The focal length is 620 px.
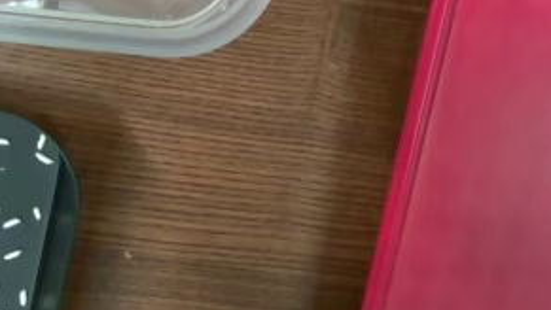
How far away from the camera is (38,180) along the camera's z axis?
0.204 m

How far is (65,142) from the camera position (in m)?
0.206

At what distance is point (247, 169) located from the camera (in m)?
0.224

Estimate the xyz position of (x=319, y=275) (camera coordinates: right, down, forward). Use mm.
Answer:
(16, 46, 241)

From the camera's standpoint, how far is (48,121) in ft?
0.666

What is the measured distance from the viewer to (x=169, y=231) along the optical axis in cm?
22.3

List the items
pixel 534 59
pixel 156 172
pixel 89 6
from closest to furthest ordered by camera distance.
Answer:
pixel 89 6
pixel 156 172
pixel 534 59

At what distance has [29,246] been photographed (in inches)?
8.21

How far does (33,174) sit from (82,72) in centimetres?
3.9

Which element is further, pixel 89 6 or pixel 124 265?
pixel 124 265

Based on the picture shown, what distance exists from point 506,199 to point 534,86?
44 millimetres

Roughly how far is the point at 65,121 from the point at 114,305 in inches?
2.85

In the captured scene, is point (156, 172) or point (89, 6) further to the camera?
point (156, 172)

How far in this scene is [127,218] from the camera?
0.715ft

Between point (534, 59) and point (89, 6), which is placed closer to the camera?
point (89, 6)

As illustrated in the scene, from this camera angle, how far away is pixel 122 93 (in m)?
0.207

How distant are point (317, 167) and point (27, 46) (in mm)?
111

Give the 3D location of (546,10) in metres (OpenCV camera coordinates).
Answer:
(0.094, -0.051, 0.233)

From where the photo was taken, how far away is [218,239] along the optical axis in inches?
8.99

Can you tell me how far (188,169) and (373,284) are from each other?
8.7 cm

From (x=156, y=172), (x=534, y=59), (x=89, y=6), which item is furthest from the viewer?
(x=534, y=59)

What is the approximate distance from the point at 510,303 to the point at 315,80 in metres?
0.124

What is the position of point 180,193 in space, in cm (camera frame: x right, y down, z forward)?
(-3.5, 1.4, 22.0)
